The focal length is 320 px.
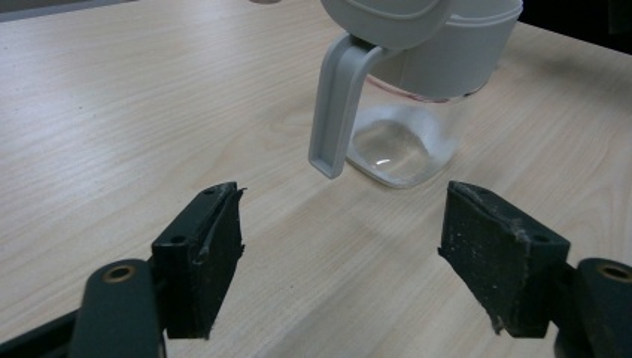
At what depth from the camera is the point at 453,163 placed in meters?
0.227

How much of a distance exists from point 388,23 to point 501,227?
90 millimetres

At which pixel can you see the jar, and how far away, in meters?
(425, 90), 0.152 meters

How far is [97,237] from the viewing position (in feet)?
0.529

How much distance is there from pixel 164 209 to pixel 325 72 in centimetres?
11.3

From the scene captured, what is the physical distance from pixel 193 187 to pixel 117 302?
0.142 m

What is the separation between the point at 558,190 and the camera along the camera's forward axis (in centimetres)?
21.5

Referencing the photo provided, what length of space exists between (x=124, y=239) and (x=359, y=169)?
141 millimetres

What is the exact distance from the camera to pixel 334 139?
0.161m

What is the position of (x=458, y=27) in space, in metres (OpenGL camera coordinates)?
(0.060, 0.063, -0.134)

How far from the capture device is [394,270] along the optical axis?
6.27 inches

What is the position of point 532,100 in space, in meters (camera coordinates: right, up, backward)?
(0.211, 0.075, -0.309)

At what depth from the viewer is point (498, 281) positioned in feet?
0.239

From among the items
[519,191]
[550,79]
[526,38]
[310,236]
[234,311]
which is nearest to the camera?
[234,311]

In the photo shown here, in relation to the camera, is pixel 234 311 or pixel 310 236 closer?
pixel 234 311

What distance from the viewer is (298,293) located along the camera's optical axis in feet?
0.483

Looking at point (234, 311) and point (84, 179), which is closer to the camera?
point (234, 311)

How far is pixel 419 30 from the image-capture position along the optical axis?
0.120 meters
